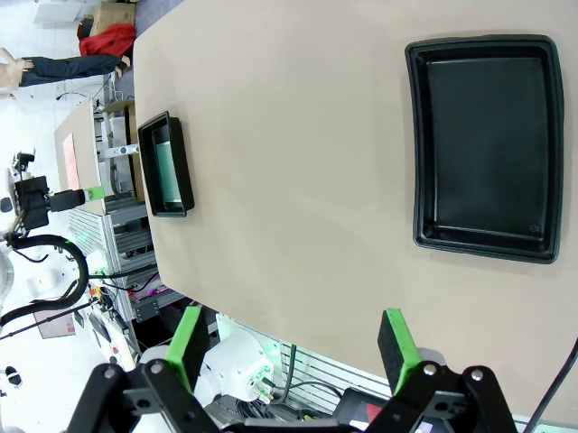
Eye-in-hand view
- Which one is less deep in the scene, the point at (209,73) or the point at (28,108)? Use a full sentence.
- Of the point at (209,73) and the point at (28,108), the shallower in depth is the point at (209,73).
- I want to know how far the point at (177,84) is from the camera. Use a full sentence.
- The camera is separated from the point at (177,84) by 0.523 m.
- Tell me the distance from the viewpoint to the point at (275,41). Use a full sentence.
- The point at (275,41) lies at roughly 0.370 m from the camera.
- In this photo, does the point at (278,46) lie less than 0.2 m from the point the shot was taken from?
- no
